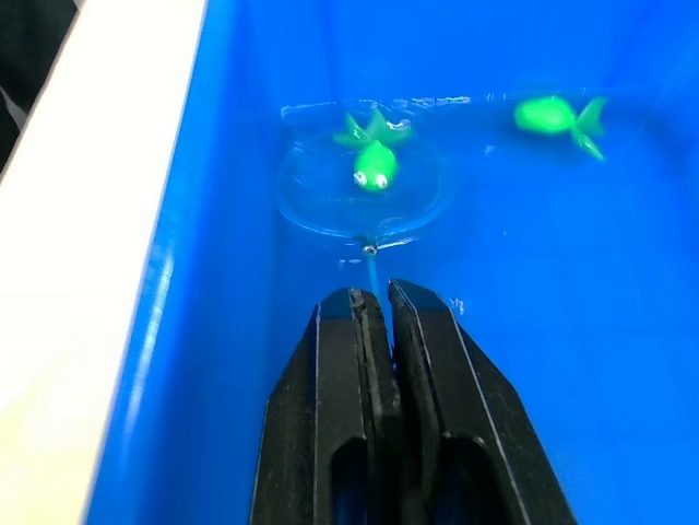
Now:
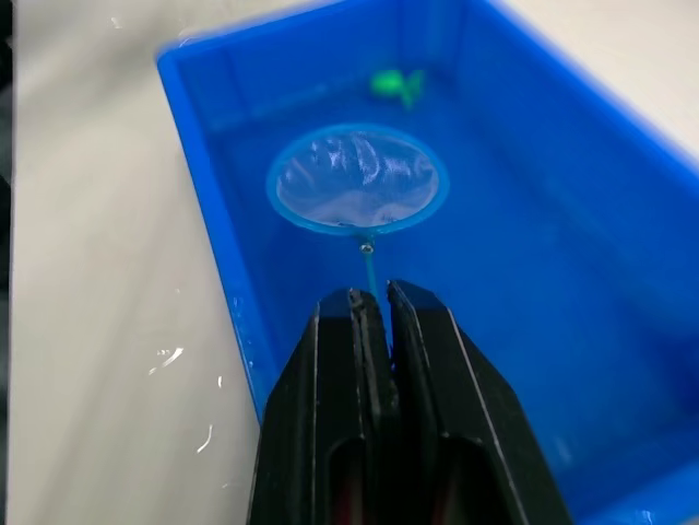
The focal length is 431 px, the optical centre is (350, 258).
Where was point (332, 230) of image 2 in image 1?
moved
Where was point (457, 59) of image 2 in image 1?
[678, 111]
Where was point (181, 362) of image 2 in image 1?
hidden
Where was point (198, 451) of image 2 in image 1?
out of view
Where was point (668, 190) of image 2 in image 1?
out of view
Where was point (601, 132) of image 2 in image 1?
out of view
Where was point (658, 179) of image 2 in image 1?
out of view
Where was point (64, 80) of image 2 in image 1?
out of view
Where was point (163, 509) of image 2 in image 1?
out of view
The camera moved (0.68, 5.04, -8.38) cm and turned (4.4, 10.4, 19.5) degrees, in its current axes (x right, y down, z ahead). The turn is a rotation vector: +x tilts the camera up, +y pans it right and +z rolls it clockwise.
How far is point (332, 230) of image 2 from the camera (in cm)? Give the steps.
Same point in image 1: it moved, so can't triangulate
Estimated depth ≈ 18.8 cm
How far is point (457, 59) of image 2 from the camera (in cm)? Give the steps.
Same point in image 1: (678, 111)
Lens distortion: small
Corrected for the turn = (678, 111) rotated by (-4.4, -10.4, -19.5) degrees = (511, 83)
Disparity in x = 511 - 457 = 54 px
Pixels from centre = 511 - 350 = 161 px
Depth = (focal length * move right - pixels from centre * move ahead) / disparity = (431 * 0.68 - 161 * (-8.38)) / 54 = (293.08 - (-1349.18)) / 54 = 1642.26 / 54 = 30.4 cm
